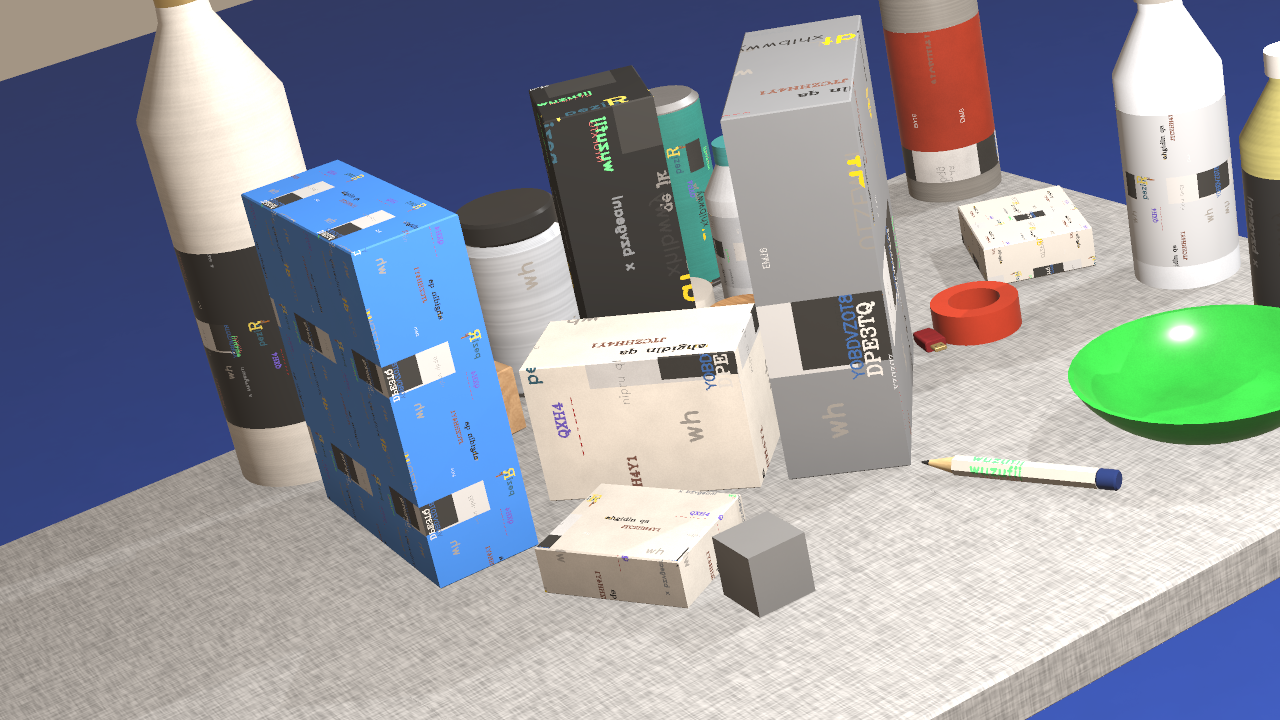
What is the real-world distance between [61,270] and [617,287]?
2.972 meters

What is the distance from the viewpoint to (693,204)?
4.799 ft

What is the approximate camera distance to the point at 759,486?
1207 mm

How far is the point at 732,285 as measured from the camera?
4.737 ft

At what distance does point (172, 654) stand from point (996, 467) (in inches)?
17.71

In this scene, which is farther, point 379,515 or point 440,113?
point 440,113

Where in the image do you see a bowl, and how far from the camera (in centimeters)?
[1186,374], 121.9 centimeters

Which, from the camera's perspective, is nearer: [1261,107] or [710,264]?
[1261,107]

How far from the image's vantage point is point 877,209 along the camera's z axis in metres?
1.195

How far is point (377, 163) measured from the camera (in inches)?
167.87

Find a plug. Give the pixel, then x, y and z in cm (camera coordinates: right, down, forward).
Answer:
(930,340), at (17.6, -1.2, 132.5)

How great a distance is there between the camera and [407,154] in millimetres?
4279

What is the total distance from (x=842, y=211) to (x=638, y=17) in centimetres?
381.7

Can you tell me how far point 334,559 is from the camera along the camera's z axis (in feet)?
4.037

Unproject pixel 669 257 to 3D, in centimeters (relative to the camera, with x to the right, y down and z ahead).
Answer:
(1.7, -5.9, 126.4)

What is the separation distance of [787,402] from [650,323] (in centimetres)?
9.7

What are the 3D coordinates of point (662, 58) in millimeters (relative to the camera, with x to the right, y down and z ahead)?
(47, -628, 4546)

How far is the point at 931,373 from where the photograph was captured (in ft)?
4.261

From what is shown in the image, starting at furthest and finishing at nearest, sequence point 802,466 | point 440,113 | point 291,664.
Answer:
1. point 440,113
2. point 802,466
3. point 291,664
